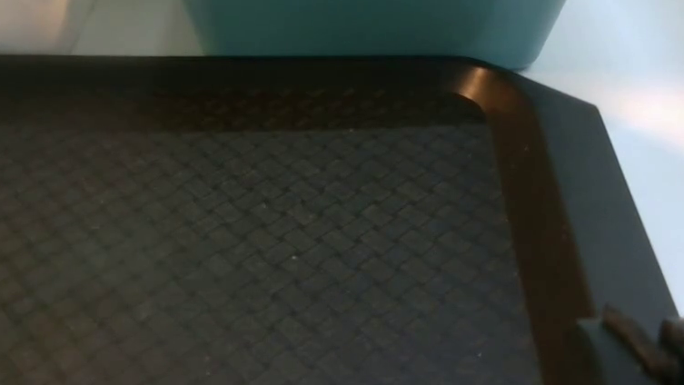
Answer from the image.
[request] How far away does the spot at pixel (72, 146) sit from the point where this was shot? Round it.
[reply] The depth is 37 cm.
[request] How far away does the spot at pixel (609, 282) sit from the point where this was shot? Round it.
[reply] The depth is 27 cm.
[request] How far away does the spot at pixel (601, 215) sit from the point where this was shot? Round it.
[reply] The depth is 29 cm.
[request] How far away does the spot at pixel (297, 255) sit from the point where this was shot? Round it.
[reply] The depth is 32 cm.
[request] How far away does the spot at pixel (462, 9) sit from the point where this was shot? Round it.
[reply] The depth is 39 cm.
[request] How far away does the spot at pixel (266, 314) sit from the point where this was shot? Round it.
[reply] The depth is 30 cm.
